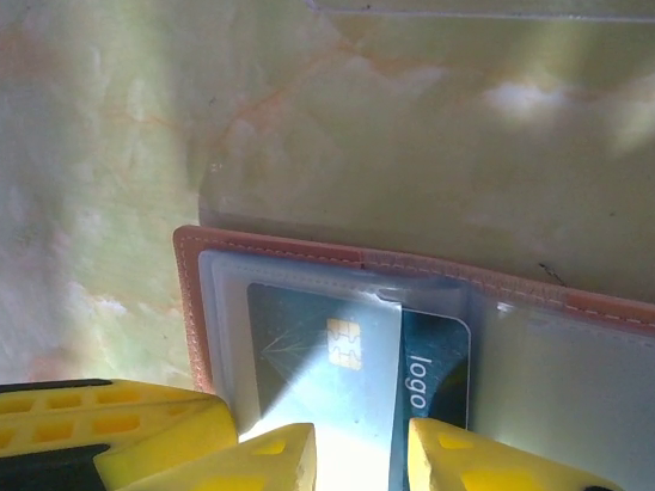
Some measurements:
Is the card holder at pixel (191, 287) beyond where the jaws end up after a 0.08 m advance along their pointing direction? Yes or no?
No.
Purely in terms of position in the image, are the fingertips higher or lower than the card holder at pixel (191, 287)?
Lower.
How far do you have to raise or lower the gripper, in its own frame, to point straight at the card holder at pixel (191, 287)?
Up: 0.008 m.
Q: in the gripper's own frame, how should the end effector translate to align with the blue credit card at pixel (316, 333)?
Left: 0.010 m and up: 0.015 m.
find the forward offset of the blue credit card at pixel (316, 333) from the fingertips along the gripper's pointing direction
0.017 m.
